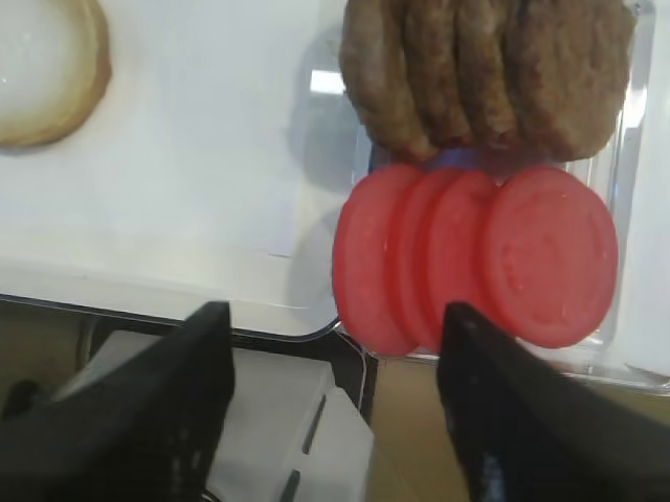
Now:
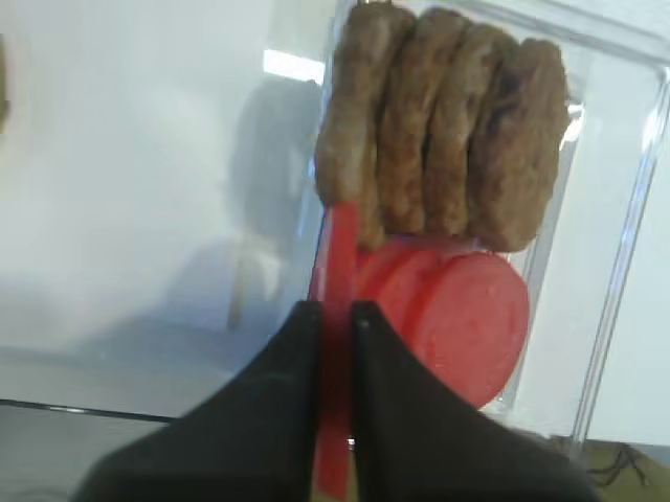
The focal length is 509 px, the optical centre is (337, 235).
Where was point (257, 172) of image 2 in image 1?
[318, 117]
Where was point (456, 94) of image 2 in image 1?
out of view
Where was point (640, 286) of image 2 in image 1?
out of view
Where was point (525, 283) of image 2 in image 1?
[606, 201]
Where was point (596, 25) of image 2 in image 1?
out of view
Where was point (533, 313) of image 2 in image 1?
[624, 236]
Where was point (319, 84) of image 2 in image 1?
hidden
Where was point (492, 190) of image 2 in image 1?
[530, 79]
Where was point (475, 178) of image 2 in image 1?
[511, 69]
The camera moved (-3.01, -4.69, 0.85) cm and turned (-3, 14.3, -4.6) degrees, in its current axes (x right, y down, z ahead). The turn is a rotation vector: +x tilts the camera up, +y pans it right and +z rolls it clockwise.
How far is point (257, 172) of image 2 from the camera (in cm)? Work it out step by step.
In image 1: (318, 117)
Lens distortion: small
With the camera's turn undone = (318, 117) rotated by (3, -14.3, 4.6) degrees = (197, 77)
Parallax in y = 77 - 172 = -95 px
Pixels from centre = 77 - 235 = -158 px
Depth = (focal length · move down - pixels from centre · move ahead) / parallax = (509 · (-4.69) - (-158) · 0.85) / (-95) = (-2387.21 - (-134.3)) / (-95) = -2252.91 / (-95) = 23.7 cm
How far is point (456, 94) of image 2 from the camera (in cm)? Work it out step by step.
In image 1: out of view, so can't triangulate
Depth ≈ 17.6 cm
